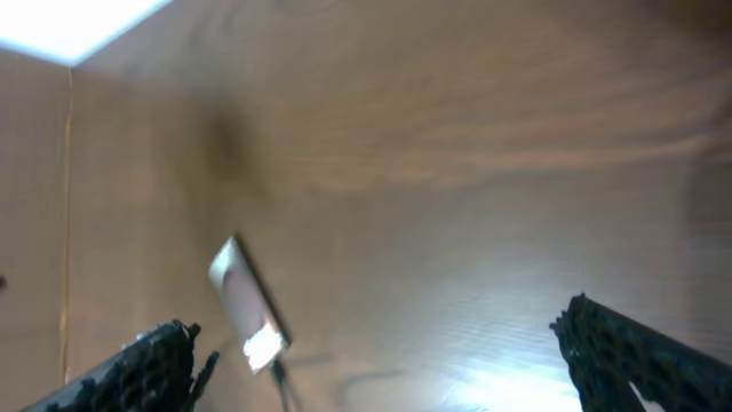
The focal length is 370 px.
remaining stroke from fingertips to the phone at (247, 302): 30.7 cm
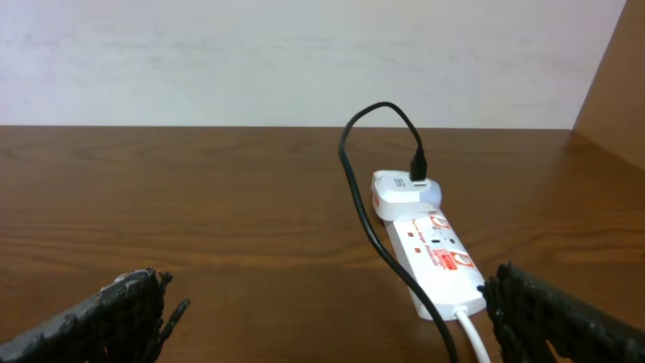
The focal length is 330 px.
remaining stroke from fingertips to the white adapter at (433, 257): 17.2 cm
